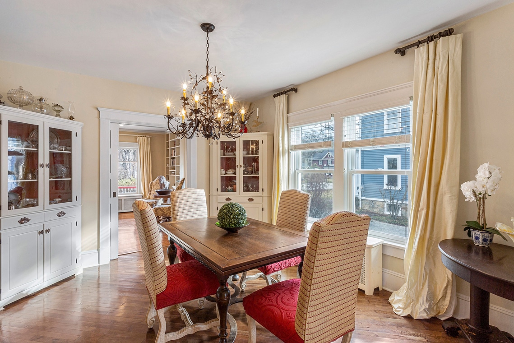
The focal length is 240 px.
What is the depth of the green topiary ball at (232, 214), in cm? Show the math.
Endpoints: (217, 215), (247, 214)
Real span ≈ 25.3 cm
Span in the image = sqrt((247 - 217)^2 + (215 - 214)^2) = 30 px
Distance from the camera = focal length * real span / span in the image = 240 * 25.3 / 30 = 202.4 cm
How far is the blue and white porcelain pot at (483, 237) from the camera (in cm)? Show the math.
Endpoints: (471, 237), (493, 237)
Real span ≈ 16.2 cm
Span in the image = 493 - 471 = 22 px
Distance from the camera = focal length * real span / span in the image = 240 * 16.2 / 22 = 176.7 cm
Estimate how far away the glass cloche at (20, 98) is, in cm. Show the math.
Endpoints: (10, 89), (30, 104)
Real span ≈ 28.9 cm
Span in the image = sqrt((30 - 10)^2 + (104 - 89)^2) = 25 px
Distance from the camera = focal length * real span / span in the image = 240 * 28.9 / 25 = 277.4 cm
